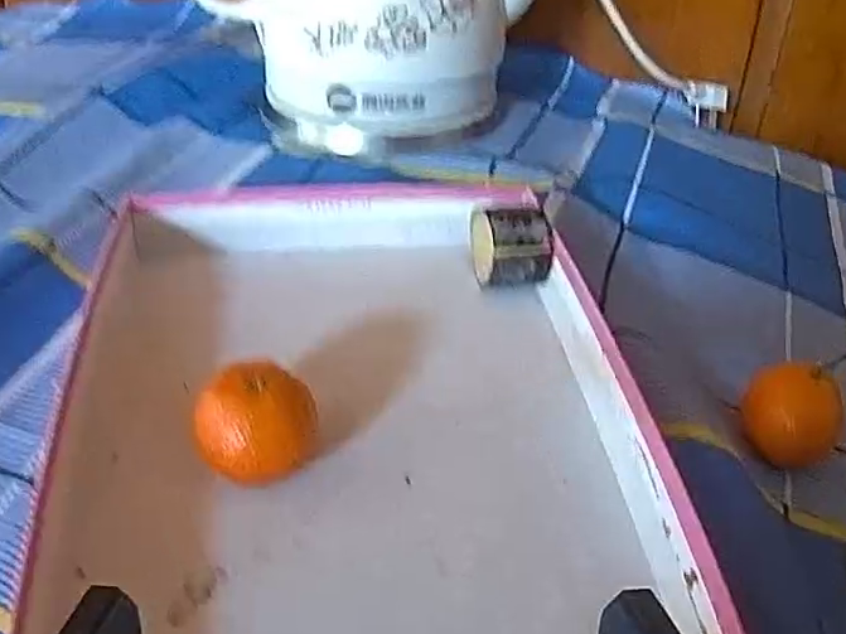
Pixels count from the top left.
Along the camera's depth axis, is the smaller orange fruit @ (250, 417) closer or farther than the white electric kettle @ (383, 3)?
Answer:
closer
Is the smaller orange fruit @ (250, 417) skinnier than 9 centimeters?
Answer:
Yes
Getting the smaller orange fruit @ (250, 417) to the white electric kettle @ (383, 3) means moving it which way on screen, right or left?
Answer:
right
